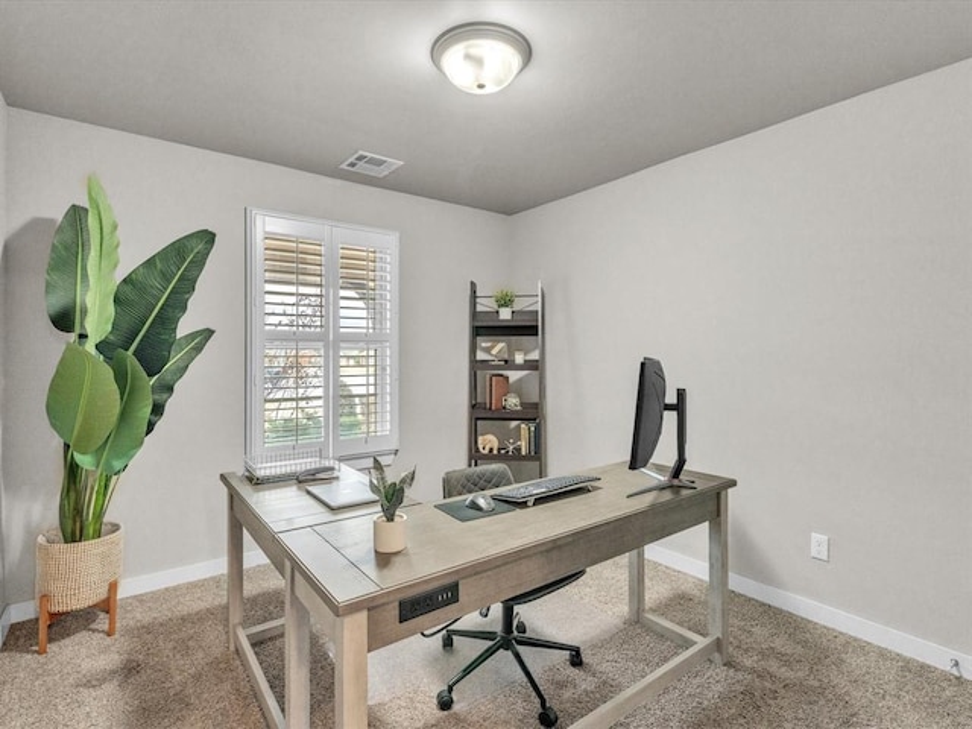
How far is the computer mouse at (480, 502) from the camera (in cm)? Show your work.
Opposite edges: (466, 501), (495, 505)
True size ≈ 11.1 cm
Size in the image = √((495 − 466)² + (505 − 501)²) = 29 px
Focal length ≈ 520 px
Depth = focal length × true size / size in the image = 520 × 11.1 / 29 = 199.0 cm
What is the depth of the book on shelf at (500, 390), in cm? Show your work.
Opposite edges: (498, 374), (498, 410)
True size ≈ 28.6 cm
Size in the image = 410 − 374 = 36 px
Depth = focal length × true size / size in the image = 520 × 28.6 / 36 = 413.1 cm
